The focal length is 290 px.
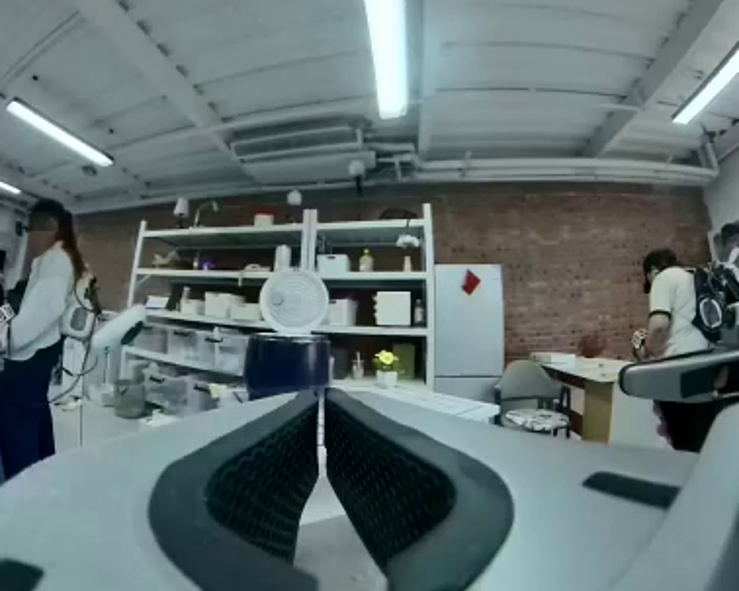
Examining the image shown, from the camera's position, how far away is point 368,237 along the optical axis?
2.66 meters

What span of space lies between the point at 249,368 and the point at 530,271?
9.119 ft

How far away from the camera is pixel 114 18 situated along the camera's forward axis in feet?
2.87

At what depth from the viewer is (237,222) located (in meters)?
3.08

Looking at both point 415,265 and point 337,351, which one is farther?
point 415,265

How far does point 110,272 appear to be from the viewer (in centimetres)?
319.6

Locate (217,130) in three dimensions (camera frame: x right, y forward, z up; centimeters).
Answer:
(-126.0, 202.9, 139.4)

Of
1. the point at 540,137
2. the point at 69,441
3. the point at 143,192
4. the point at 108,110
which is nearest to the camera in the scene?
the point at 69,441

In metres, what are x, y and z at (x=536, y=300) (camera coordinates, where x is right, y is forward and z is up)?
(1.608, 2.771, -0.081)

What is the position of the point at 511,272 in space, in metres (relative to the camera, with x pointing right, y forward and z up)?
(1.375, 2.814, 0.189)

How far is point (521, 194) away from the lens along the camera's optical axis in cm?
287.4

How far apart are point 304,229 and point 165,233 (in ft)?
4.97

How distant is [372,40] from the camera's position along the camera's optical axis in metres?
1.21

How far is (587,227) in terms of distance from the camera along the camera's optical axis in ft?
9.11

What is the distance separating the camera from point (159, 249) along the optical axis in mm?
2889

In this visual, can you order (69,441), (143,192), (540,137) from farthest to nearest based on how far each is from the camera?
1. (143,192)
2. (540,137)
3. (69,441)

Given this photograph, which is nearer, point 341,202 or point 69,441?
point 69,441

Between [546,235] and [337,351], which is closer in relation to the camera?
[337,351]

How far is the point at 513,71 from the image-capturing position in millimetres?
1793

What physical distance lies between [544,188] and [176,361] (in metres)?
4.00

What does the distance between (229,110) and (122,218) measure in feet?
8.95

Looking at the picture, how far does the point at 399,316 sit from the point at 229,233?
169.0 cm

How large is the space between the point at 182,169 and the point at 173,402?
9.163 ft
